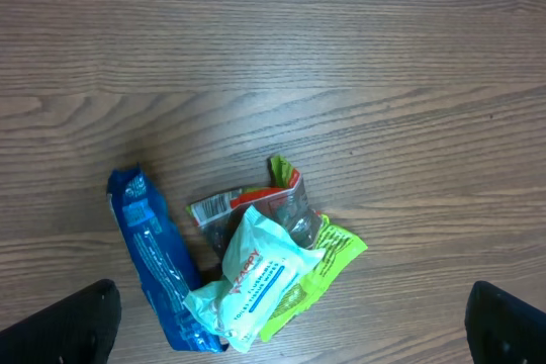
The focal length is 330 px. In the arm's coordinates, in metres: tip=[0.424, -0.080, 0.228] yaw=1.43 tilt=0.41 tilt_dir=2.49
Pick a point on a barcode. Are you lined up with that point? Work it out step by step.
Barcode: at (211, 207)
Where the gripper would land: (240, 197)
Offset right in the image ≈ -0.026 m
Offset up in the image ≈ -0.012 m
Image right, in the arm's axes = (cos(yaw), sin(yaw)) = (cos(1.43), sin(1.43)) = (0.140, 0.990)
Image up, in the arm's axes = (-sin(yaw), cos(yaw)) = (-0.990, 0.140)
Move = offset right · image right + offset up · image up = -0.026 · (0.140, 0.990) + (-0.012) · (-0.990, 0.140) = (0.008, -0.027) m
Target = tip + move = (0.424, -0.080) + (0.008, -0.027) = (0.432, -0.107) m
Length of the move = √(0.008² + (-0.027)²) = 0.028 m
Lined up (within 0.02 m)? 0.028 ≥ 0.02, so no
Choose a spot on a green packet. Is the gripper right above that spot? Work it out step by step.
Green packet: at (342, 244)
Where the gripper would land: (240, 197)
Offset right in the image ≈ 0.103 m
Offset up in the image ≈ -0.053 m
Image right, in the arm's axes = (cos(yaw), sin(yaw)) = (cos(1.43), sin(1.43)) = (0.140, 0.990)
Image up, in the arm's axes = (-sin(yaw), cos(yaw)) = (-0.990, 0.140)
Move = offset right · image right + offset up · image up = 0.103 · (0.140, 0.990) + (-0.053) · (-0.990, 0.140) = (0.067, 0.095) m
Target = tip + move = (0.424, -0.080) + (0.067, 0.095) = (0.491, 0.015) m
Length of the move = √(0.067² + 0.095²) = 0.116 m
Lined up (within 0.02 m)? 0.116 ≥ 0.02, so no
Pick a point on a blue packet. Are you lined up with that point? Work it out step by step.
Blue packet: at (167, 269)
Where the gripper would land: (240, 197)
Offset right in the image ≈ -0.063 m
Offset up in the image ≈ -0.062 m
Image right, in the arm's axes = (cos(yaw), sin(yaw)) = (cos(1.43), sin(1.43)) = (0.140, 0.990)
Image up, in the arm's axes = (-sin(yaw), cos(yaw)) = (-0.990, 0.140)
Move = offset right · image right + offset up · image up = -0.063 · (0.140, 0.990) + (-0.062) · (-0.990, 0.140) = (0.053, -0.071) m
Target = tip + move = (0.424, -0.080) + (0.053, -0.071) = (0.477, -0.151) m
Length of the move = √(0.053² + (-0.071)²) = 0.089 m
Lined up (within 0.02 m)? 0.089 ≥ 0.02, so no
